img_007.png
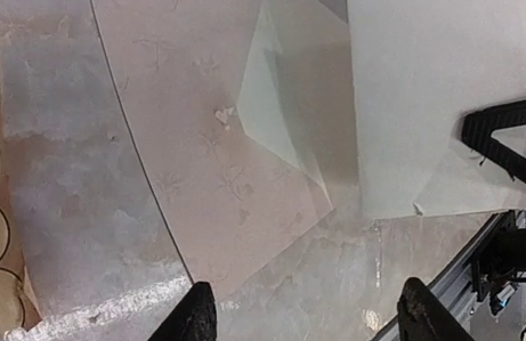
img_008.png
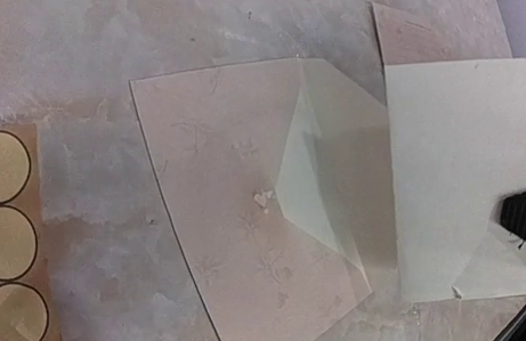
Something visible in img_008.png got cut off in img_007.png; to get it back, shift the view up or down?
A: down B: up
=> B
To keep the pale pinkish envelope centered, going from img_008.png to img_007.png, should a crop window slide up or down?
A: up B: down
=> A
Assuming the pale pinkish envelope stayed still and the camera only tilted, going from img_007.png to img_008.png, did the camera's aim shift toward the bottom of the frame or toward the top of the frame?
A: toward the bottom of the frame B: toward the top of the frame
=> B
